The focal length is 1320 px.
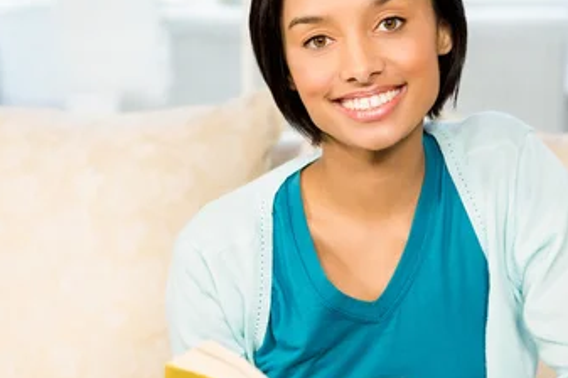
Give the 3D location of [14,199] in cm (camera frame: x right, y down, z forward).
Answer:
(-43, 2, 207)

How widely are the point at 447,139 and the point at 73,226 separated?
70 centimetres

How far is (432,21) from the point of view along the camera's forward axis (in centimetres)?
146

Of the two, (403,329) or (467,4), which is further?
(467,4)

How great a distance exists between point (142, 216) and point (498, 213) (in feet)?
2.29

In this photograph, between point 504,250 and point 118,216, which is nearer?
point 504,250

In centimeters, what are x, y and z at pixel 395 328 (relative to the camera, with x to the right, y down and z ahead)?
(12, 15, 145)

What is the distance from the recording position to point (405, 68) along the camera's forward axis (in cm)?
141

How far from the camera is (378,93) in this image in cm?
142

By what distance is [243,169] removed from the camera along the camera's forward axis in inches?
81.1

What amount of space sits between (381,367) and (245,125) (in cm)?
71

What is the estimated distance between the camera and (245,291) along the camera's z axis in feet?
4.92

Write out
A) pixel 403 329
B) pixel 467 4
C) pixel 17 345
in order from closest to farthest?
1. pixel 403 329
2. pixel 17 345
3. pixel 467 4

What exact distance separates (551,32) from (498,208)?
120 centimetres

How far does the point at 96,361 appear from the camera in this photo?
197 centimetres

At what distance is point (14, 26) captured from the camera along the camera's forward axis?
3.04 m

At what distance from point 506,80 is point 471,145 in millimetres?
1107

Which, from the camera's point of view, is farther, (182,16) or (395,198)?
(182,16)

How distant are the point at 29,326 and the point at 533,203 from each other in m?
0.87

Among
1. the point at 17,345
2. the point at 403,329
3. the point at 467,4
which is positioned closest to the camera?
the point at 403,329

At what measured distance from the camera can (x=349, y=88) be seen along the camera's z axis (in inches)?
55.5

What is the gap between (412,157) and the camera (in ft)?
4.99

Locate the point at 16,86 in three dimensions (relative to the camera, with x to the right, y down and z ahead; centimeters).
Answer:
(-61, -23, 301)
